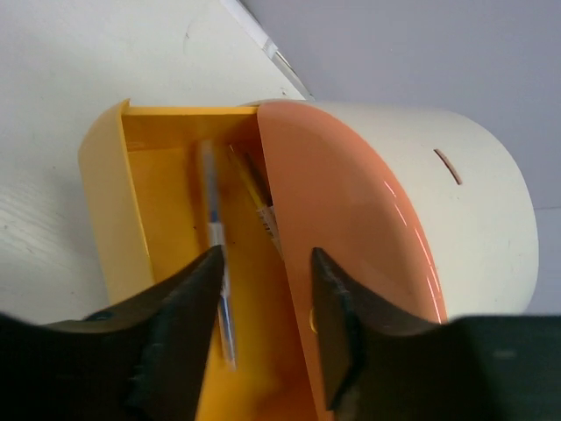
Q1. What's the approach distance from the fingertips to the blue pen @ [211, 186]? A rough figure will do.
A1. The forward offset of the blue pen @ [211, 186] from the gripper's fingertips along the tool axis is 9 centimeters.

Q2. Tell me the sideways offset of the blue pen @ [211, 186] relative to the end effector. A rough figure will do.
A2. Centering the tool tip on the blue pen @ [211, 186] calls for a sideways translation of 4 centimeters to the left.

